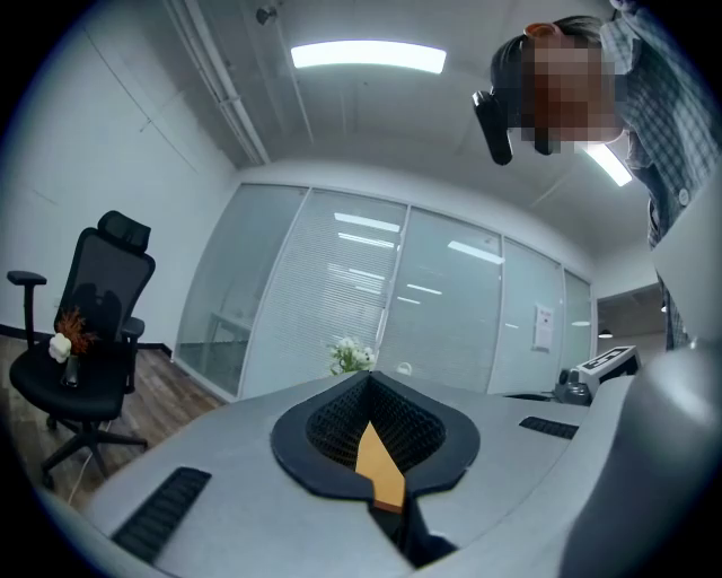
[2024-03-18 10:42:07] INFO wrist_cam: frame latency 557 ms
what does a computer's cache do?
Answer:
It keeps frequently used data somewhere quick to reach so the computer doesn't have to fetch it from slower storage each time.
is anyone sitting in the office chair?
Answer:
No, nobody's sitting there.
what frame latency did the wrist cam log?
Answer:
The wrist cam logged a frame latency of 557 ms.
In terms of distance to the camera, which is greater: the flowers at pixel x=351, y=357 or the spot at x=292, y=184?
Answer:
The spot at x=292, y=184.
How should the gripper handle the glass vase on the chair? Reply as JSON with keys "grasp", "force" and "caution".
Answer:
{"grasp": "around the body of the vase, below the blooms", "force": "gentle", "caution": "keep it upright and don't crush the flowers"}
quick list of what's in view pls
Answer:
Office chair, flowers, glass partition, ceiling lights, a person, black and orange gripper part
